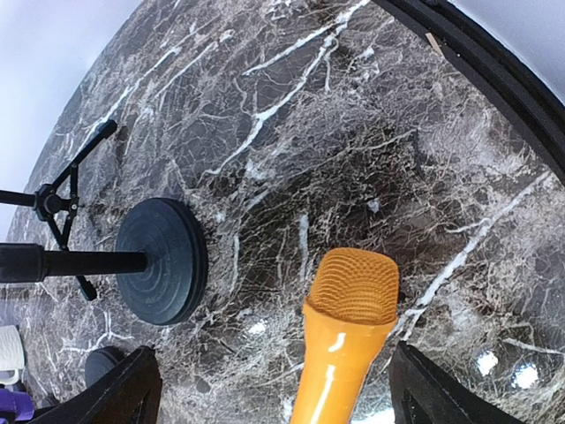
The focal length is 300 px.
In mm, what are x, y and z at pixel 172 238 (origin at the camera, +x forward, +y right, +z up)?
(220, -77, -19)

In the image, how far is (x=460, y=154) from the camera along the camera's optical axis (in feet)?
0.49

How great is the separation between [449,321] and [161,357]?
0.766 feet

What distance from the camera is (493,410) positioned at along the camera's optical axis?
4.8 centimetres

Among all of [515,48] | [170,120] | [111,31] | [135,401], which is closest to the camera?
[135,401]

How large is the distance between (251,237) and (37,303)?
45.7cm

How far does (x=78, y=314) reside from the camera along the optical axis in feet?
1.04

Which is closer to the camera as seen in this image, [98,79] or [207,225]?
[207,225]

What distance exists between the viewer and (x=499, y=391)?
12.2 cm

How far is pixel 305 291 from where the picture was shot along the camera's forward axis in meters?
0.19

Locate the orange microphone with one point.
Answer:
(346, 339)

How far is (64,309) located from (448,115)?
1.578ft

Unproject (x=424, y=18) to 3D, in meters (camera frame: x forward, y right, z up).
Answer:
(0.172, 0.110, 0.143)

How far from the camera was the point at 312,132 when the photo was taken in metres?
0.20

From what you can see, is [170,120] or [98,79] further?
[98,79]

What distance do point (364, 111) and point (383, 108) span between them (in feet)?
0.04

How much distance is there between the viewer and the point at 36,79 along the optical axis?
35.2 cm

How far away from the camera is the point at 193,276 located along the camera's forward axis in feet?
0.70
